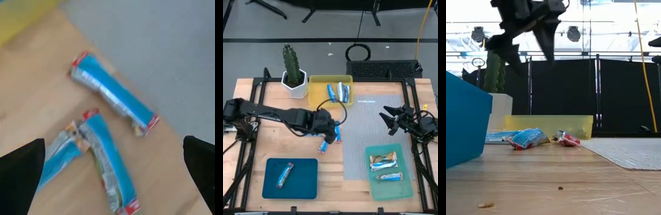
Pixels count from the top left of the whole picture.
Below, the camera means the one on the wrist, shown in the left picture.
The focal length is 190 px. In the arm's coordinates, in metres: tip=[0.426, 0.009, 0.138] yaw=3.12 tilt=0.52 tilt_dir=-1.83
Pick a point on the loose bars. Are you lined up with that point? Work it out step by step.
Loose bars: at (110, 102)
Spot straight below the gripper: (90, 141)
Offset right in the picture ≈ 0.024 m
Offset up in the picture ≈ 0.047 m
Picture right, in the arm's axes = (cos(yaw), sin(yaw)) = (cos(3.12), sin(3.12)) = (-1.000, 0.022)
Picture up, in the arm's axes = (-sin(yaw), cos(yaw)) = (-0.022, -1.000)
Move = offset right × picture right + offset up × picture up = 0.024 × (-1.000, 0.022) + 0.047 × (-0.022, -1.000) = (-0.025, -0.046) m
Goal = tip + move = (0.426, 0.009) + (-0.025, -0.046) = (0.401, -0.037) m
Distance to move = √((-0.025)² + (-0.046)²) = 0.052 m
Lined up (within 0.02 m)? 0.052 ≥ 0.02, so no
